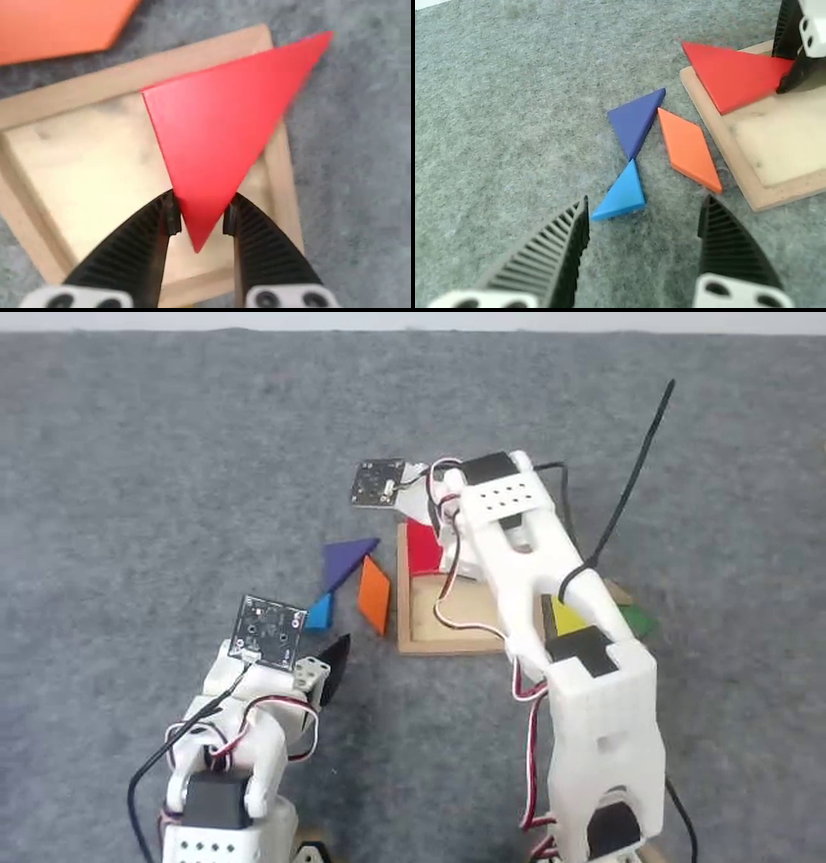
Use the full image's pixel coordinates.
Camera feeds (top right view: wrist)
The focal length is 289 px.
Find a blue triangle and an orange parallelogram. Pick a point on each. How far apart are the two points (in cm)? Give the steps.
Blue triangle: at (622, 193), depth ≈ 18.1 cm
Orange parallelogram: at (690, 149), depth ≈ 19.3 cm
Gap in the image plane ≈ 5.3 cm
Depth gap = 19.3 - 18.1 = 1.2 cm
Distance = sqrt(gap in the image plane^2 + depth gap^2) = sqrt(5.3^2 + 1.2^2) = 5.4 cm
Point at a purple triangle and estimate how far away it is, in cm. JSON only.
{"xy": [636, 118], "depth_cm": 21.1}
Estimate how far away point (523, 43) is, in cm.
28.9
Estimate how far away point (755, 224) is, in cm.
16.8
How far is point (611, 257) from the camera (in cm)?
17.3
